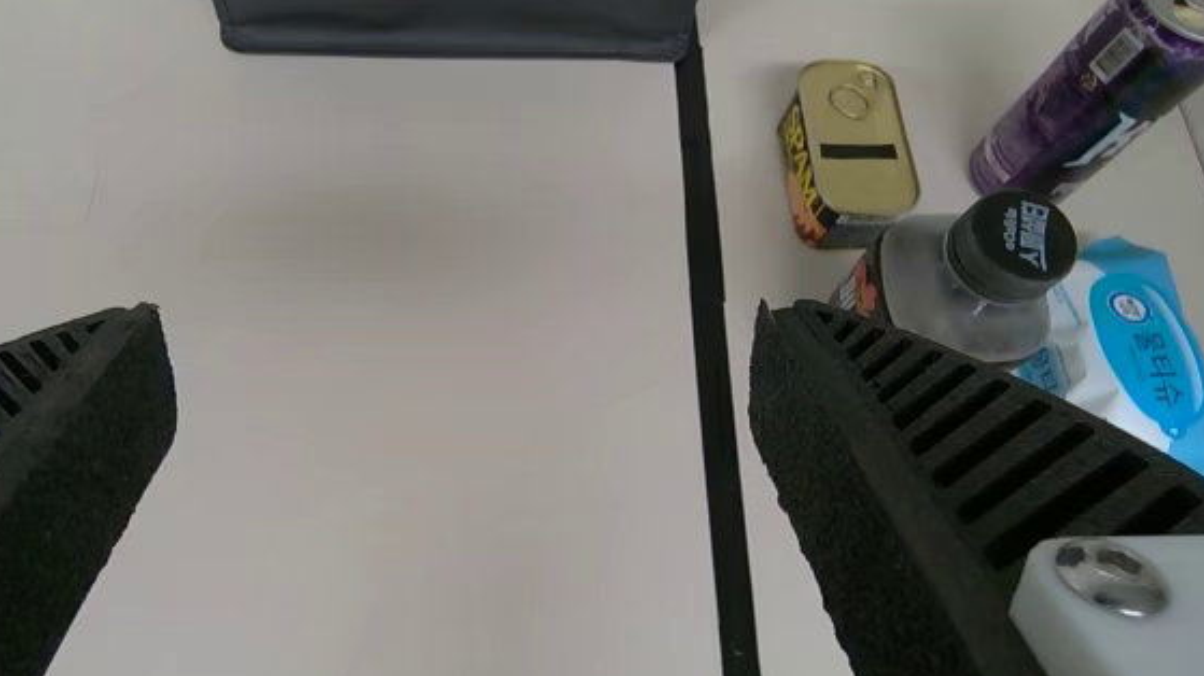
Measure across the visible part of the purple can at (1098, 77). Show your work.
Physical size ≈ 5.4 cm
Edge pixels: (1067, 48), (1149, 124)
Size in the image = √((1149 − 1067)² + (124 − 48)²) = 112 px
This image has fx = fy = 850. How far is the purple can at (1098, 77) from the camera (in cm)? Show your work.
Distance from the camera = focal length × physical size / size in the image = 850 × 5.4 / 112 = 41.0 cm
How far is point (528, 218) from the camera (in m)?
0.50
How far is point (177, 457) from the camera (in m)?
0.43
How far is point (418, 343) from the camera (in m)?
0.46
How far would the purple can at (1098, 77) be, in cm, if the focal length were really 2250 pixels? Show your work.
Distance from the camera = focal length × physical size / size in the image = 2250 × 5.4 / 112 = 108.5 cm
